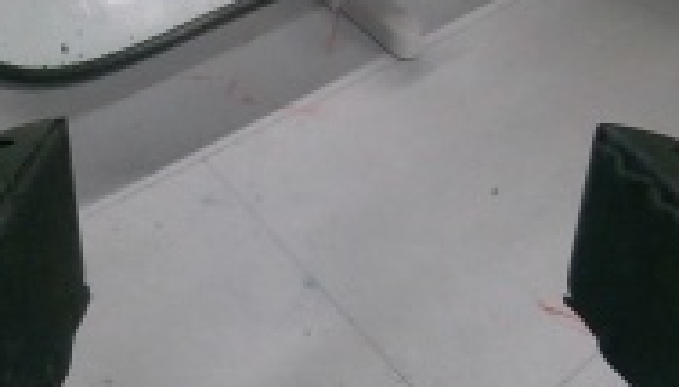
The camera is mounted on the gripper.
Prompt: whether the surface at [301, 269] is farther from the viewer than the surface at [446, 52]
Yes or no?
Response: No

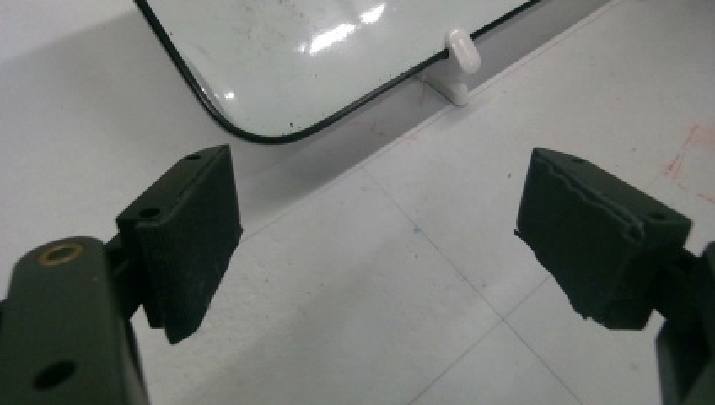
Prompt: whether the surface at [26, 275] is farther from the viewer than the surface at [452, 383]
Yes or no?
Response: No

